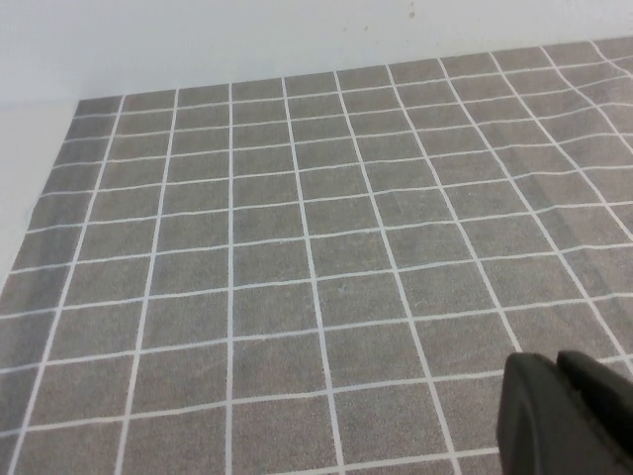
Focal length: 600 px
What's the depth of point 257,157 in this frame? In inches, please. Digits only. 19.1
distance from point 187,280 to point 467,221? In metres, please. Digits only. 0.189
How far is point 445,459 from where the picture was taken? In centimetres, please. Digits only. 27.0
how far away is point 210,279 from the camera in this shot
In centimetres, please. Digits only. 37.4
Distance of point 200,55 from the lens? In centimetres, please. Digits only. 58.3
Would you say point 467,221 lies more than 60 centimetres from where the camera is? no
